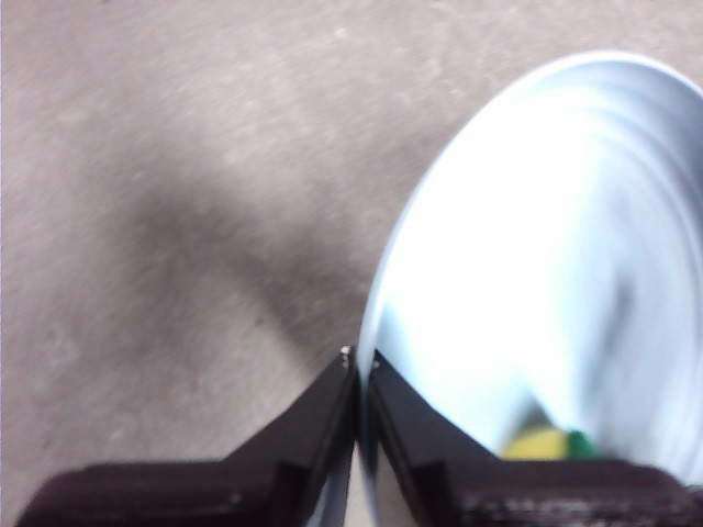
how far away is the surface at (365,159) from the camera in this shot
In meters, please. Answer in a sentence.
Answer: From the viewpoint of this photo, the surface at (365,159) is 0.331 meters away.
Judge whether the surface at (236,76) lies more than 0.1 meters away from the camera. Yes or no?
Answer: Yes
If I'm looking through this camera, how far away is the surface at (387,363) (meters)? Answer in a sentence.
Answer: The camera sees the surface at (387,363) at a depth of 0.119 meters.
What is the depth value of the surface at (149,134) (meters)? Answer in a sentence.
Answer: Looking through the camera, the surface at (149,134) is about 0.310 meters away.
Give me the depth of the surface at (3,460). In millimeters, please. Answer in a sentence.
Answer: The range from the camera to the surface at (3,460) is 240 millimeters.
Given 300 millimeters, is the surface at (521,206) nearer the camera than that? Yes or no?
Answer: Yes
